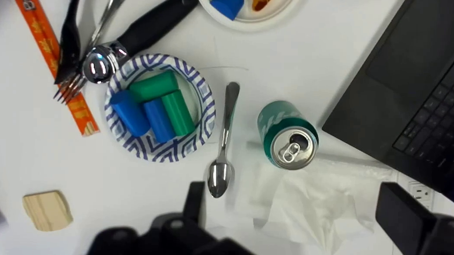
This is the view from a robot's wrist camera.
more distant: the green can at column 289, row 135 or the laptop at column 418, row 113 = the laptop
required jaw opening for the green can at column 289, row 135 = 6.0 cm
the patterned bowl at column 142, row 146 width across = 15.1 cm
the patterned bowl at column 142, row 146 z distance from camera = 45.8 cm
